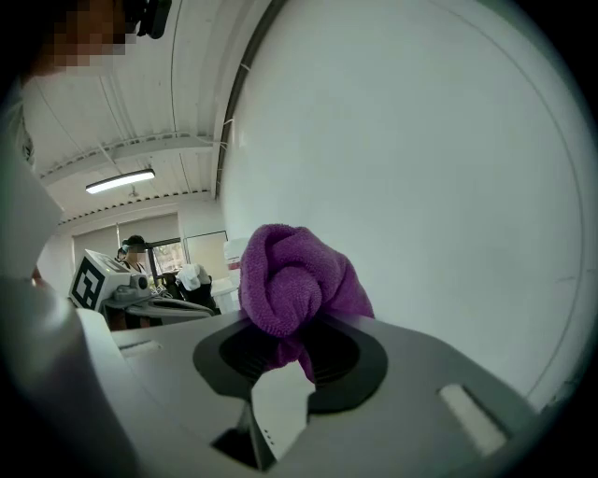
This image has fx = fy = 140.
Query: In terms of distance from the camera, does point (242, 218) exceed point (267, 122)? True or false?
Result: True
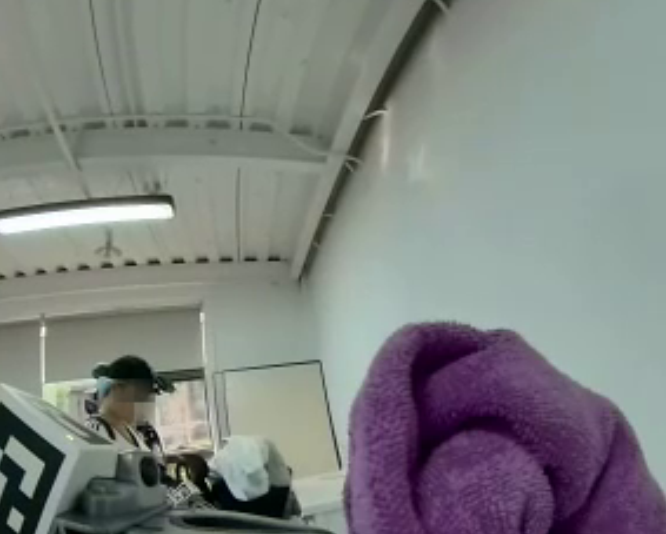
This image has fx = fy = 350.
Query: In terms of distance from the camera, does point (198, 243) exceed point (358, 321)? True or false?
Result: True
